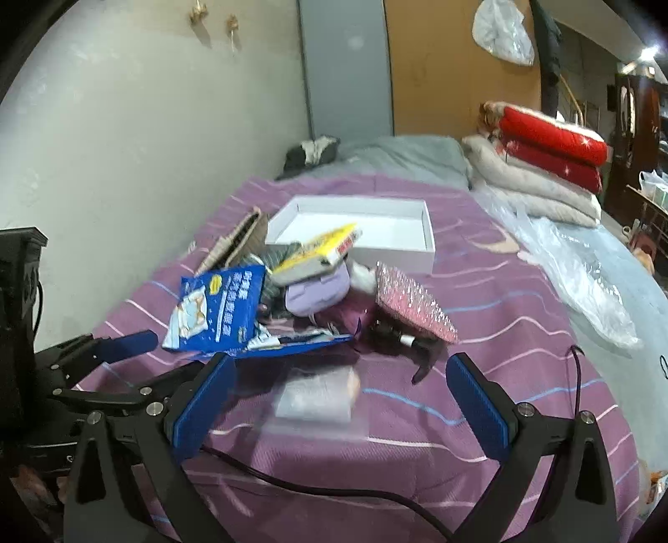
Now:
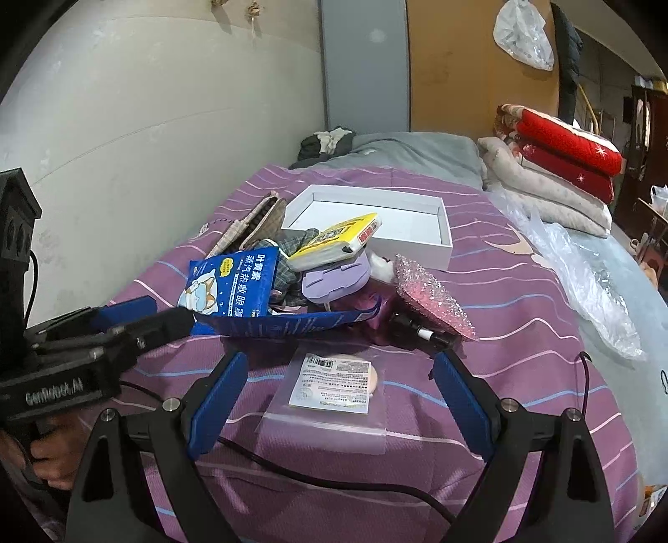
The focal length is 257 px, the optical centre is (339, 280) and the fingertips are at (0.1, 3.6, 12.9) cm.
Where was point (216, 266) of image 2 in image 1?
[206, 283]
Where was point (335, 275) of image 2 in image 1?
[316, 288]
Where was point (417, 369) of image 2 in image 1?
[400, 375]
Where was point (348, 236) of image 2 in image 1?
[327, 249]
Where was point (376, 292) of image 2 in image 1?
[357, 302]
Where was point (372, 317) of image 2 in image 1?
[353, 326]
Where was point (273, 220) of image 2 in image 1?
[256, 236]
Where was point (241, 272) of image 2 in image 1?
[229, 290]
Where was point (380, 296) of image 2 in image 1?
[361, 306]
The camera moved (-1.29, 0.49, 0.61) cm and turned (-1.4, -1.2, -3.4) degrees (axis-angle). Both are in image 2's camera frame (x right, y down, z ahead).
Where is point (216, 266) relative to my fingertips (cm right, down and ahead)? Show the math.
Same point in image 1: (206, 283)
Lens distortion: small
Without the rotation = (206, 283) rotated by (1.4, 1.2, 3.4) degrees = (213, 269)
Parallax in x = 213 − 216 = -3 px, too small to triangulate
Depth ≈ 26.0 cm
Right of the camera ≈ -13.6 cm
Down from the camera ≈ -1.6 cm
From the fingertips = (right, down, depth) − fingertips = (-13.6, -1.6, 26.0) − (0.1, 3.6, 12.9) = (-13.7, -5.2, 13.1) cm
Between the fingers? no
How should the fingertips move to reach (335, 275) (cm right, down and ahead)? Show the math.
Same point in image 1: (316, 288)
Lens distortion: small
Without the rotation = (316, 288) rotated by (1.4, 1.2, 3.4) degrees = (321, 280)
Parallax in x = 321 − 335 = -14 px
Pixels from centre = 321 − 339 = -18 px
Depth = (focal length × move right − pixels from centre × move ahead) / parallax = (257 × (-1.29) − (-18) × 0.61) / (-14) = (-331.53 − (-10.98)) / (-14) = -320.55 / (-14) = 22.9 cm
Right of the camera = (x − centre x) × depth / focal length = (335 − 339) × 22.9 / 257 = -0.4 cm
Down from the camera = (y − centre y) × depth / focal length = (275 − 280) × 22.9 / 257 = -0.4 cm
From the fingertips = (right, down, depth) − fingertips = (-0.4, -0.4, 22.9) − (0.1, 3.6, 12.9) = (-0.5, -4.0, 10.0) cm
Between the fingers? no
